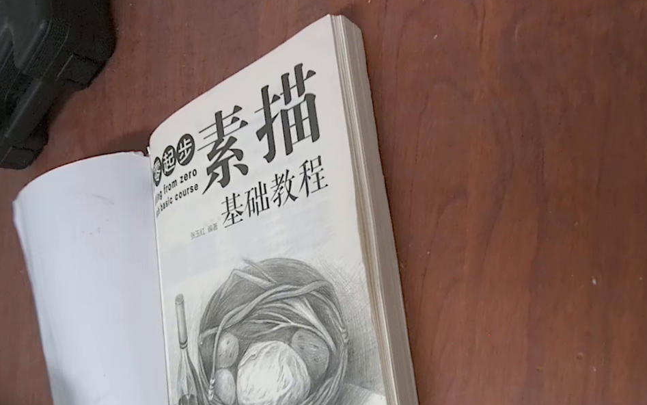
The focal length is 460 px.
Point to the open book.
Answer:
(271, 304)

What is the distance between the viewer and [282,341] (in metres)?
0.24

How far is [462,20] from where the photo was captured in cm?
22.1

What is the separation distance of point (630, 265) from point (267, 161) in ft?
0.57

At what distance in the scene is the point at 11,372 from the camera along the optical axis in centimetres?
54.3

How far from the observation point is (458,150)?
213 millimetres

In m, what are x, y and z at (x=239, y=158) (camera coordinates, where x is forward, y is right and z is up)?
(0.272, -0.049, 0.022)

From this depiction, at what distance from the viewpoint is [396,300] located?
217 mm

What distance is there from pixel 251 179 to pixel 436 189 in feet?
0.34

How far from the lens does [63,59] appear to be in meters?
0.42

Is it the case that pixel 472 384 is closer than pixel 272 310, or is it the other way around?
pixel 472 384

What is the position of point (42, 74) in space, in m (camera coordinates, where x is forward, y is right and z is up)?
(0.430, -0.254, 0.105)

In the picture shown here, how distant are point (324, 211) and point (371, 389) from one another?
0.09 metres

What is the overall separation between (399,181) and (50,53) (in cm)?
34.7

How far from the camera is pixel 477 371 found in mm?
193

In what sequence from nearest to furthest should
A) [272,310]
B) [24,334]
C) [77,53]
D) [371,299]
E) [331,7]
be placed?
[371,299], [272,310], [331,7], [77,53], [24,334]

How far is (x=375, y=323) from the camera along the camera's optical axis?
8.29 inches
